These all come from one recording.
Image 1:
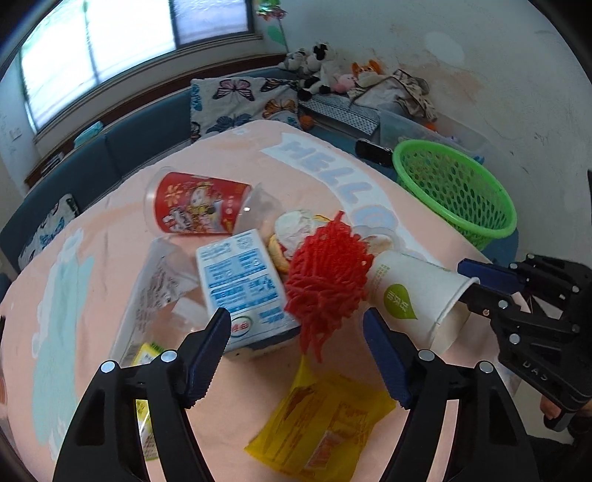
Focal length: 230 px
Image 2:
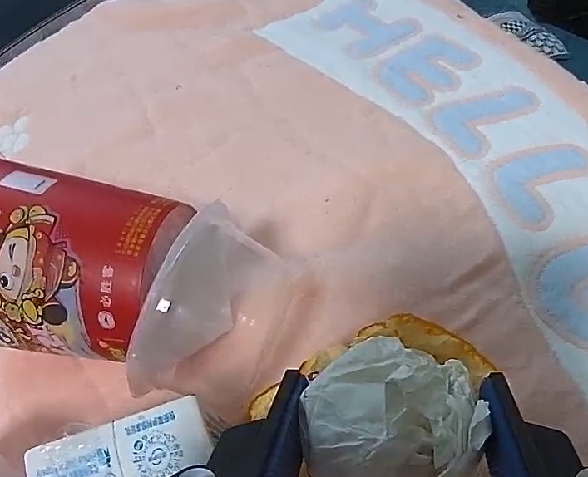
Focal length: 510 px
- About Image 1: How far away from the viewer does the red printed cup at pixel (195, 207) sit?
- 21.8 cm
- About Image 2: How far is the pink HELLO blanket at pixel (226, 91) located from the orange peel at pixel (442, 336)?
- 19.3 cm
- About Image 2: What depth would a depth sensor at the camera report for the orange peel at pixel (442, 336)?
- 14.1 cm
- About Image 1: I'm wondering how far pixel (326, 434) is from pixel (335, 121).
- 122.3 cm
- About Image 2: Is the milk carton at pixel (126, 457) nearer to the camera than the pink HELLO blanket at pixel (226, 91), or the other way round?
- the milk carton
